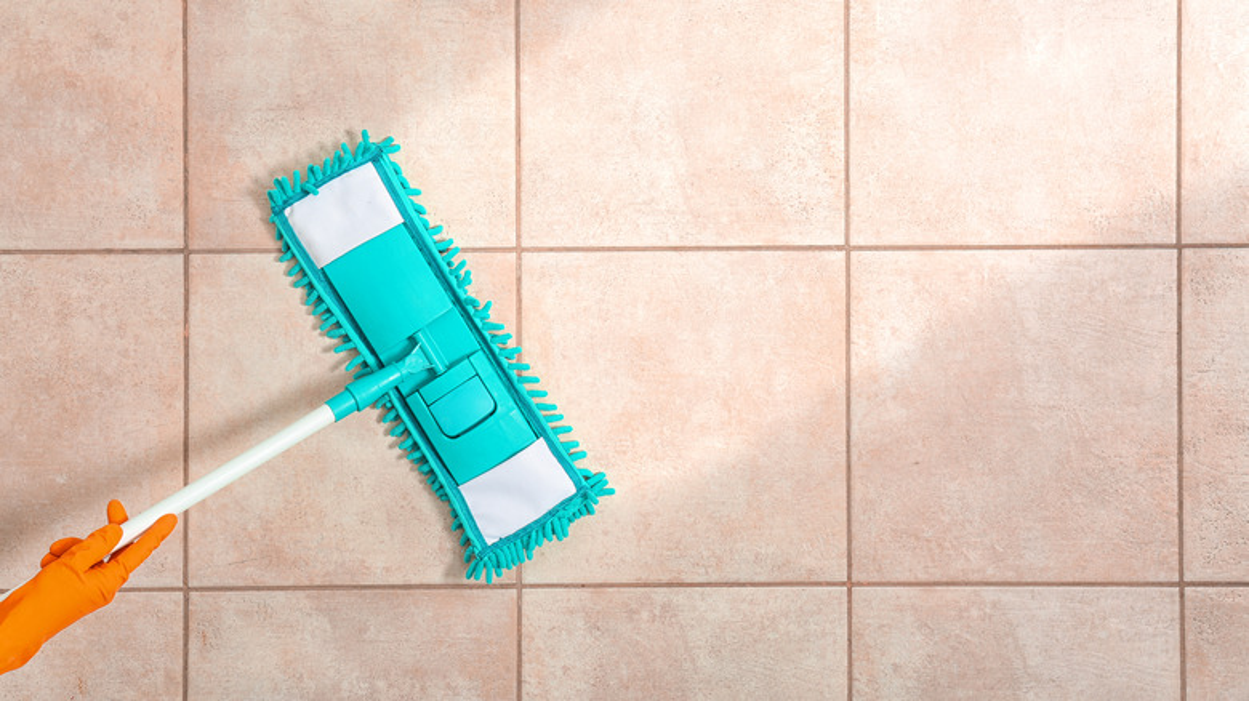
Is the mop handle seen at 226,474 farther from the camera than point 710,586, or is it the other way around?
point 710,586

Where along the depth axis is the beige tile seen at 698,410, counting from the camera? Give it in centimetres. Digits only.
107.3

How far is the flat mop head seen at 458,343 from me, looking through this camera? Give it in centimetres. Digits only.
103.3

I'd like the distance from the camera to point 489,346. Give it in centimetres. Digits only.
104.1

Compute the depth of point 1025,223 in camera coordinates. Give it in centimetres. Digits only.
107.2

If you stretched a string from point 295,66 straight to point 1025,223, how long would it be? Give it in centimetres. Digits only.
73.0

